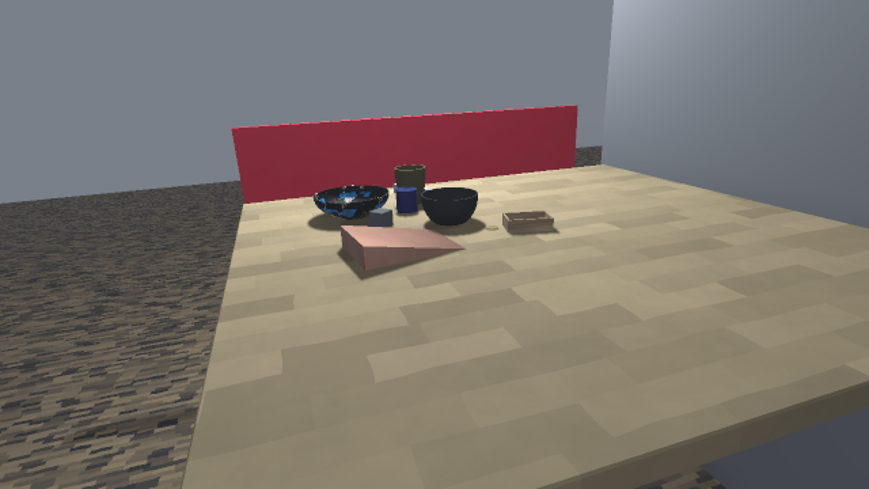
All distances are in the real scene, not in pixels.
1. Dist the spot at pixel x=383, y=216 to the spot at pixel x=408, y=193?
110 mm
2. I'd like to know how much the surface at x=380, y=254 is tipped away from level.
89 degrees
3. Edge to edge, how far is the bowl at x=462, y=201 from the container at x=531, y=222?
51 mm
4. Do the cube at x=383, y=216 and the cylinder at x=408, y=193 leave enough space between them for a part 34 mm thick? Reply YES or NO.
YES
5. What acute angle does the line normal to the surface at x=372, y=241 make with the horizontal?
77 degrees
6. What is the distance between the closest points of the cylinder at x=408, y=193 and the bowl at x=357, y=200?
13 mm
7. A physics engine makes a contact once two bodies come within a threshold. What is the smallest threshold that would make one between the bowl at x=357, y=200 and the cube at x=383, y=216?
15 mm
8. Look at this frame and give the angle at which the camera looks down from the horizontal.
20 degrees
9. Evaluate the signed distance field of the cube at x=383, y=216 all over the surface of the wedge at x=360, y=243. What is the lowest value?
51 mm
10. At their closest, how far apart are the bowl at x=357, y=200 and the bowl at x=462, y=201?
77 mm
